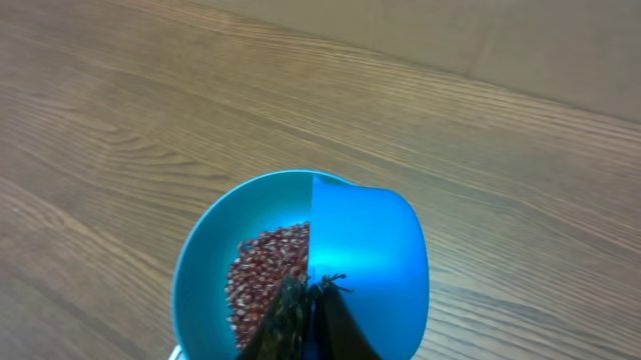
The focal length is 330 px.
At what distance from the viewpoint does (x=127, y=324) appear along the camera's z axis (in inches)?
12.57

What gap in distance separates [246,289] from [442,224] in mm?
206

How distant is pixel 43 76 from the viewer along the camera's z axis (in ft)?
1.645

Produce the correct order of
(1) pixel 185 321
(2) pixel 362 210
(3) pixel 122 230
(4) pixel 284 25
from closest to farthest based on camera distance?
1. (2) pixel 362 210
2. (1) pixel 185 321
3. (3) pixel 122 230
4. (4) pixel 284 25

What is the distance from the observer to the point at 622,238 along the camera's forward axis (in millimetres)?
317

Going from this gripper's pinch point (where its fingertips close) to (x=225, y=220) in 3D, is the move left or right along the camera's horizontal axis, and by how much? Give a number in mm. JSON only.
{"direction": "left", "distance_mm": 76}

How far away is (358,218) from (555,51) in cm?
37.4

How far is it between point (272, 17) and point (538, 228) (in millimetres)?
456

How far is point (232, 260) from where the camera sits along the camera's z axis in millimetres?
287

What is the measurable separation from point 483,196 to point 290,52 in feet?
1.073

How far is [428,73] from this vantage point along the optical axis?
43.7cm

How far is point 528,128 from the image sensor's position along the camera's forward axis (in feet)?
1.259

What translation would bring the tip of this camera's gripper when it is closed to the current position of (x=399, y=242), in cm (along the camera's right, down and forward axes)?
(3.0, -1.1, 2.6)

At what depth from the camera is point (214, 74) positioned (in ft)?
1.546

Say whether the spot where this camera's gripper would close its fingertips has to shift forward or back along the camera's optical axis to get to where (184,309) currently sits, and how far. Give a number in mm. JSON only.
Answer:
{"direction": "forward", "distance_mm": 135}

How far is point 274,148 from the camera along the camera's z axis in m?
0.401

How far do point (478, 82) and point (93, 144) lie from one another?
515mm

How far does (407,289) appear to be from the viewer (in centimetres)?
11.3

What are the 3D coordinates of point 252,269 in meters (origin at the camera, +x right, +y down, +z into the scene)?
(-0.056, 0.079, 0.281)

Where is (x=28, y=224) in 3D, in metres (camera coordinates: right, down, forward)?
(-0.343, 0.054, 0.381)

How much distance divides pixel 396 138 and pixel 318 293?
0.335 m

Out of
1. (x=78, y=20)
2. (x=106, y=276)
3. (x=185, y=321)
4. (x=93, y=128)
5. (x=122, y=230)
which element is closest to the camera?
(x=185, y=321)

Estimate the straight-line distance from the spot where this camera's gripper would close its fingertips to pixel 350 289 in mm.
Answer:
20

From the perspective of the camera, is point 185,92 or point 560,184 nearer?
point 560,184

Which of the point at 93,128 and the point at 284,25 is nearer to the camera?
the point at 93,128

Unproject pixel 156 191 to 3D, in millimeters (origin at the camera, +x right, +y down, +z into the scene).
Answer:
(-193, 15, 387)

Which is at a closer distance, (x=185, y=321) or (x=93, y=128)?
(x=185, y=321)
